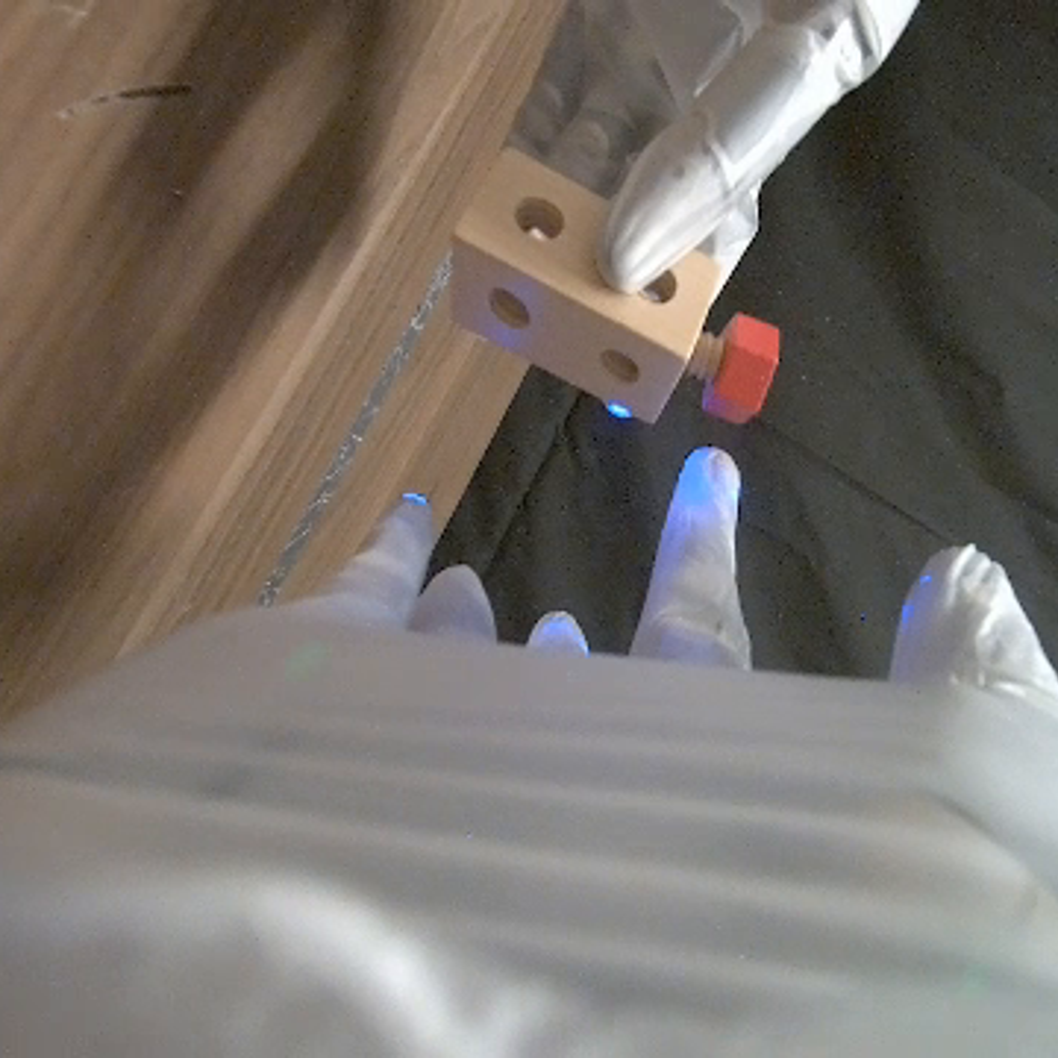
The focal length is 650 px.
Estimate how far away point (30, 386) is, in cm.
16.7
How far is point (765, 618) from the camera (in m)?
0.63
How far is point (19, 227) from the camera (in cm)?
14.7
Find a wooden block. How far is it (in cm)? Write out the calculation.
Position in the image: (609, 339)
Edge pixels: (462, 224), (693, 346)
Size in pixels = sqrt((693 - 462)**2 + (346 - 224)**2) = 261 px
True size ~ 6.0 cm
Distance from the camera = focal length * true size / size in pixels = 650 * 6.0 / 261 = 14.9 cm
